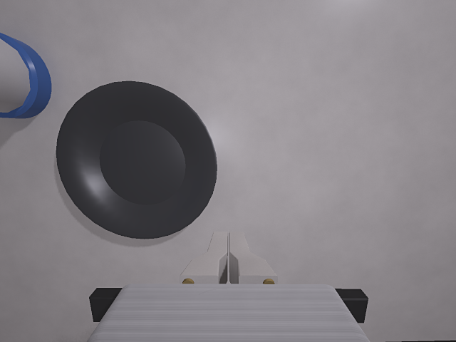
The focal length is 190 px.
> Is the plate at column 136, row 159 positioned less than 30 centimetres from the arm's fingertips? True or false?
True.
> Per the end effector's camera, does it need to go up or down to point at the point at column 242, row 54?
up
> sideways + vertical offset from gripper axis to the point at column 232, row 0
Use centimetres.
right 0, up 22
> what's the side-to-side gap from the fingers to the point at column 65, row 93
Use centimetres.
left 20
> What forward advance puts the fingertips level with the point at column 232, row 0 (centimetres)?
13
> In the end effector's frame, what's the up/down move from the current aim to the point at column 65, row 93 (centimetres)?
up 12
